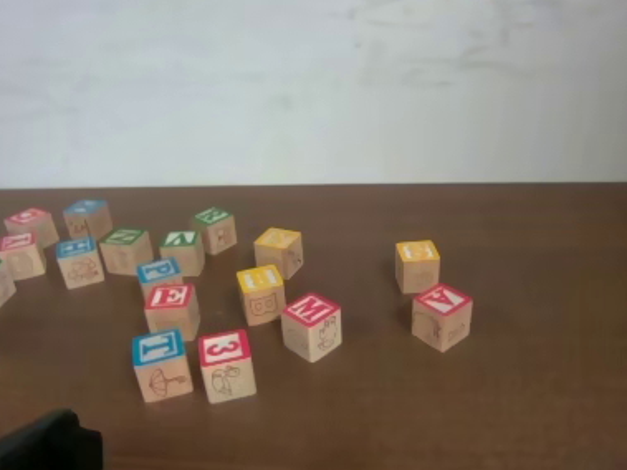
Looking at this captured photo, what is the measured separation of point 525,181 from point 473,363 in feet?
1.089

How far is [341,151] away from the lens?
0.613 m

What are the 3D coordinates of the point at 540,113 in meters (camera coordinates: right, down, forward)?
(0.248, -0.133, 0.573)

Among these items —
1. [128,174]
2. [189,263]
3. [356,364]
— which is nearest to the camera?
[356,364]

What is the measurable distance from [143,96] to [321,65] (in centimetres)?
19.9

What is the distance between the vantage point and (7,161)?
655 millimetres

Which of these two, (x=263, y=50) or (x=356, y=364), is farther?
(x=263, y=50)

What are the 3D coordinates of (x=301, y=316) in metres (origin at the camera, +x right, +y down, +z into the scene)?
(-0.007, 0.055, 0.359)

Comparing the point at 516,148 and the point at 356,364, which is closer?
the point at 356,364

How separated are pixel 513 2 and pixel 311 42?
0.671ft

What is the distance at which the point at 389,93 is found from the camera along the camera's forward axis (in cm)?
57.6

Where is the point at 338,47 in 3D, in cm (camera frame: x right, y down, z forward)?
(2.7, -19.3, 55.7)

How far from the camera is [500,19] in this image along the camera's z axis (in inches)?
20.86

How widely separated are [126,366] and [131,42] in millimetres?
359

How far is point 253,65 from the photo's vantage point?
1.884 feet

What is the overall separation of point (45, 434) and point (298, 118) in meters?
0.537

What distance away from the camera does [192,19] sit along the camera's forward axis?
0.557m

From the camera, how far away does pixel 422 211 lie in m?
0.557

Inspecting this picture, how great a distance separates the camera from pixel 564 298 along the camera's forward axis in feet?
1.334

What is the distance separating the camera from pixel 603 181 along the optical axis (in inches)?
23.73

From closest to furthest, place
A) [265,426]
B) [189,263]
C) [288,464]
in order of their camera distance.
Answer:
1. [288,464]
2. [265,426]
3. [189,263]

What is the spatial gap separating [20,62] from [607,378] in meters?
0.632

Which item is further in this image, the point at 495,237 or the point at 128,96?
the point at 128,96
